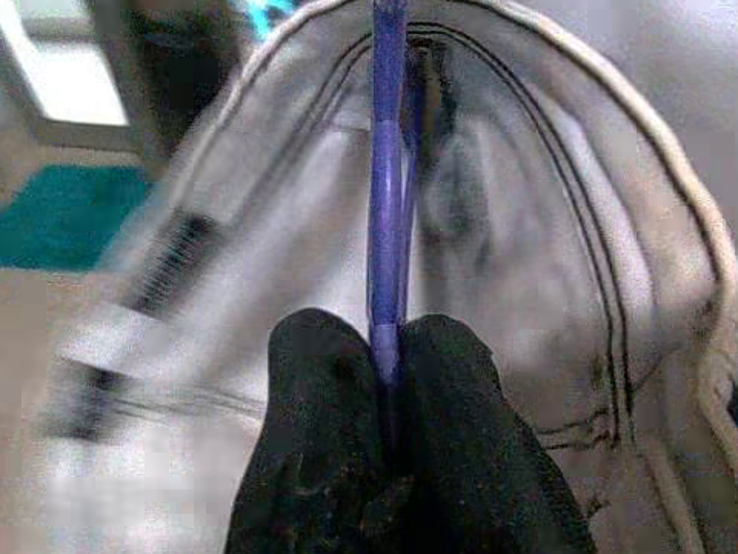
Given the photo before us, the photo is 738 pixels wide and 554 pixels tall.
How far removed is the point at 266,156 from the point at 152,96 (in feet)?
3.12

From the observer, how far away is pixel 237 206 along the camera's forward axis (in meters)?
0.20

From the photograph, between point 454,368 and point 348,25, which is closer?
point 454,368

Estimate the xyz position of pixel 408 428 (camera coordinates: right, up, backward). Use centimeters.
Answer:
(0.4, -1.8, -7.2)

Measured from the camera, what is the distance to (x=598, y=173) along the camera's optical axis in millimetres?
149

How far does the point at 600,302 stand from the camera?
15.3cm

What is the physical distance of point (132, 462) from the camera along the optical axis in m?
0.24

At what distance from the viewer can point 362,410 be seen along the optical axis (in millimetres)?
71

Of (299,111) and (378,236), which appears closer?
(378,236)

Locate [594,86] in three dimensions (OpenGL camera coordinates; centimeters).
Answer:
(4.9, 4.2, -14.1)

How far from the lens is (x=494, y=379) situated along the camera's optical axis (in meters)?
0.08

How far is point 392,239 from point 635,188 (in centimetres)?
7.1

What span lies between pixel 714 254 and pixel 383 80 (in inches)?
3.02

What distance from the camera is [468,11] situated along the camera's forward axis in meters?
0.15

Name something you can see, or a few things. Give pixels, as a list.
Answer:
- purple hanger (385,166)

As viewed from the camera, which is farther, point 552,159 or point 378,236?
point 552,159

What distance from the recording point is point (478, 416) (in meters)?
0.07
